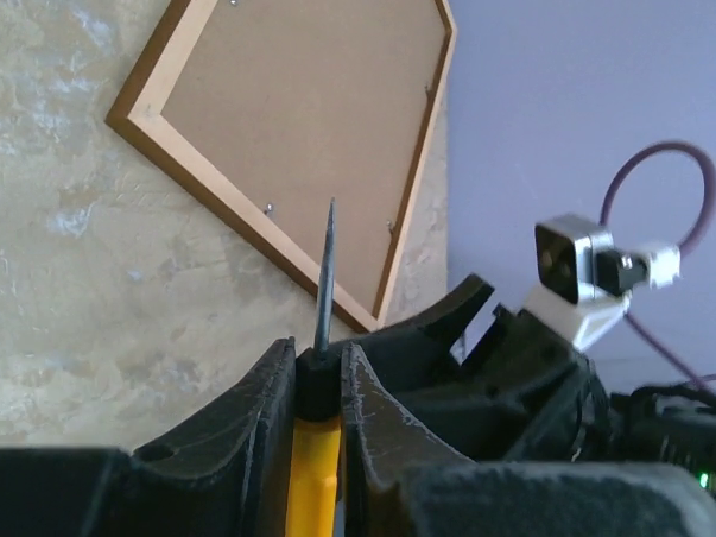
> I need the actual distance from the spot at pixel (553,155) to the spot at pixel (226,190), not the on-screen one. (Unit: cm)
54.4 cm.
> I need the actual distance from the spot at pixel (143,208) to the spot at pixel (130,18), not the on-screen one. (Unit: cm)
10.4 cm.
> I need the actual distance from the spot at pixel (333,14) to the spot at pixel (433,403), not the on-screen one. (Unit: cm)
34.7 cm.
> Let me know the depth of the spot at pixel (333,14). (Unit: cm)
43.3 cm.
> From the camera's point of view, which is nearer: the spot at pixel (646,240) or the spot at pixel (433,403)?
The spot at pixel (433,403).
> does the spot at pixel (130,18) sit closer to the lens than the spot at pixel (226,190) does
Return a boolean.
True
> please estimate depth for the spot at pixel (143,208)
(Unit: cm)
29.0 cm.
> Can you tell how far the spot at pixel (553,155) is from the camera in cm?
71.5 cm.
